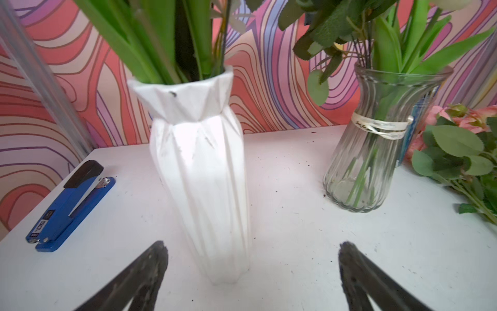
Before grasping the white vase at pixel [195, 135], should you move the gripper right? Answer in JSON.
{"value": false}
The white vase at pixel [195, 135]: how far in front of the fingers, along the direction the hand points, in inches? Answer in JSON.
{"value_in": 1.8}
